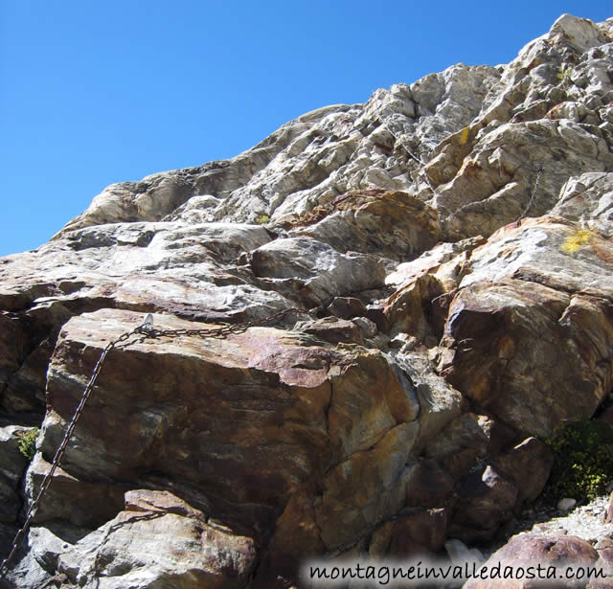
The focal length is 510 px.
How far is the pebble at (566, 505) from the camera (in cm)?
997.7
